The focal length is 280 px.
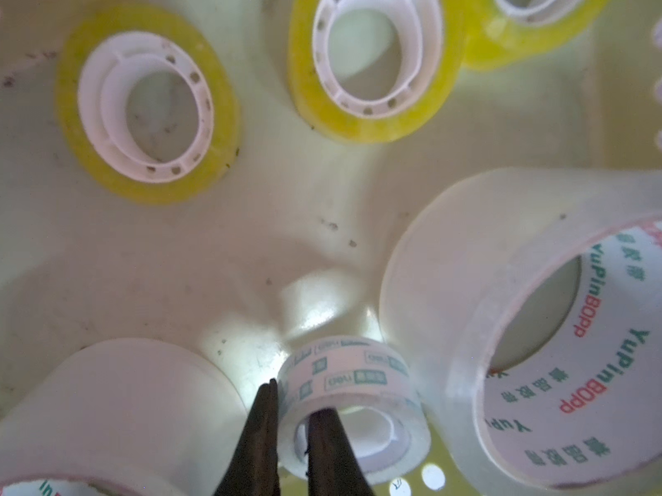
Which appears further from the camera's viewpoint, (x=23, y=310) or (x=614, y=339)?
(x=614, y=339)

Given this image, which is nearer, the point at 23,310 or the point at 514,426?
the point at 23,310

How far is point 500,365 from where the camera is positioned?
0.138 m

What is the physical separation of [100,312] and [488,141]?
0.154 m

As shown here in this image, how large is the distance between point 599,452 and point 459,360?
7.5 centimetres

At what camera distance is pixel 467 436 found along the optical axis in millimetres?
84

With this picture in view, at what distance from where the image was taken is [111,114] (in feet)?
0.252

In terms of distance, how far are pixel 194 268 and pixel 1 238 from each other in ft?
0.214

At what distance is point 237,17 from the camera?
0.259 ft

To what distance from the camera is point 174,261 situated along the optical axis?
0.312 ft

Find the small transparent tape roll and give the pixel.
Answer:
[357,377]

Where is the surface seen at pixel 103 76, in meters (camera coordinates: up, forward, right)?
(0.047, 0.072, -0.067)

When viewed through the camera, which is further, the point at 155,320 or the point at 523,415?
the point at 523,415

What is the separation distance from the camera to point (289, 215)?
0.326 ft

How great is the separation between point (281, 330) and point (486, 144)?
10.0cm

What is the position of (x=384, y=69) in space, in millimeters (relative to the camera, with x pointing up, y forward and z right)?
(54, 92, 17)

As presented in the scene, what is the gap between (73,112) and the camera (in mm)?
68

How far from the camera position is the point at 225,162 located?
0.082 m
